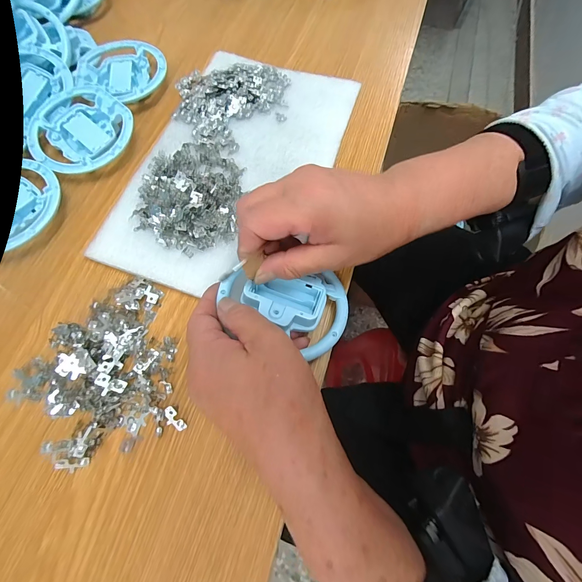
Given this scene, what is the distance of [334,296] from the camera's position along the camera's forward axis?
0.252m

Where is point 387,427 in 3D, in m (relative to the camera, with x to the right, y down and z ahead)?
(0.108, 0.153, 0.341)

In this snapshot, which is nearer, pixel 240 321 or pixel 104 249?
pixel 240 321

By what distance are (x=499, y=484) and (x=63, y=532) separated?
0.966ft

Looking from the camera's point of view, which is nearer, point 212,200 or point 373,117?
point 212,200

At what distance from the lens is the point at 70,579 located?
7.83 inches

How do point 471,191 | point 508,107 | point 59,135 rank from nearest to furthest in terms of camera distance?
point 471,191 < point 59,135 < point 508,107

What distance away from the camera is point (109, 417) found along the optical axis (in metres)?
0.226

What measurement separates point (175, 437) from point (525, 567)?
23.8 centimetres

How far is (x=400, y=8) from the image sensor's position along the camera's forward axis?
45.4 cm

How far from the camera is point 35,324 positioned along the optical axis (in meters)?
0.256

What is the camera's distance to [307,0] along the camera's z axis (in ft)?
1.472

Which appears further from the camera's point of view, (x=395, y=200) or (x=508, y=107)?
(x=508, y=107)

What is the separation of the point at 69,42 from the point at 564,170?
544mm

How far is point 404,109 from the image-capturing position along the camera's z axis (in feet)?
2.789

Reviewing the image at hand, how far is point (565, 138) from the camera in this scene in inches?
9.21

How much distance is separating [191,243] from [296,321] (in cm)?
12.2

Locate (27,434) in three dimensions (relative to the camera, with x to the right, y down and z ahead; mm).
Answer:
(-200, 109, 227)

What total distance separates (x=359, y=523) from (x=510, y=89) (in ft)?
7.161

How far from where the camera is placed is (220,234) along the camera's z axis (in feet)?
0.905

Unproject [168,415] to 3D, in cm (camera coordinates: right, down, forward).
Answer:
(-9.2, 9.3, 22.5)

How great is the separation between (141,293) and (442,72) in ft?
6.502

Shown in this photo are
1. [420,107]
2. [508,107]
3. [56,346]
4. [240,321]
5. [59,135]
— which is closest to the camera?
[240,321]
